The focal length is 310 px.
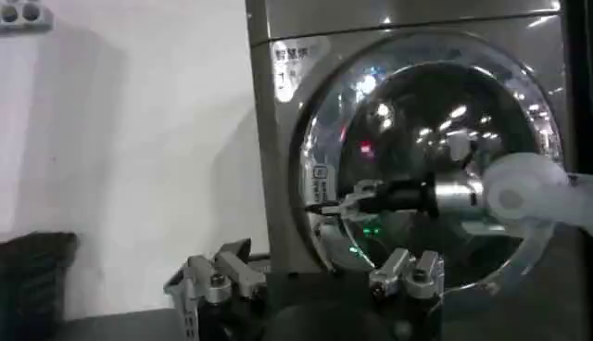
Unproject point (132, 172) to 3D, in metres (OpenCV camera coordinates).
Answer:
(-0.749, -0.008, 1.380)

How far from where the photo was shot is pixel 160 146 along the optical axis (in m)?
1.389

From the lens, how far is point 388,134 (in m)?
0.638

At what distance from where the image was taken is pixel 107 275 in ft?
4.432

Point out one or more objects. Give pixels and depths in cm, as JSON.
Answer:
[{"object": "door", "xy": [435, 157], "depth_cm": 63.8}]

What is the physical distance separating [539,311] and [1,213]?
1.961 meters

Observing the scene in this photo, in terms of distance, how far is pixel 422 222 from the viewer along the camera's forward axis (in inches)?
24.99

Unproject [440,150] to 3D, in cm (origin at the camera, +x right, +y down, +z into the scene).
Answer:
(29.9, -5.0, 63.7)

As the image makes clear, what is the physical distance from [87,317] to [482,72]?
1.702 meters

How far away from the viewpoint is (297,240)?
0.623 meters

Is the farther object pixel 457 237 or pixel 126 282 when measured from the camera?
pixel 126 282

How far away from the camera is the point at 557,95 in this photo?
65.4 centimetres

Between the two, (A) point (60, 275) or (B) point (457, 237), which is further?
(A) point (60, 275)

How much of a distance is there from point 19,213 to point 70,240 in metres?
0.260

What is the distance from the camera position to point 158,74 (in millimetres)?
1408

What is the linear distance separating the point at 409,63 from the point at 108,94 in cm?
135.9

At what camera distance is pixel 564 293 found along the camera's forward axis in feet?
2.064
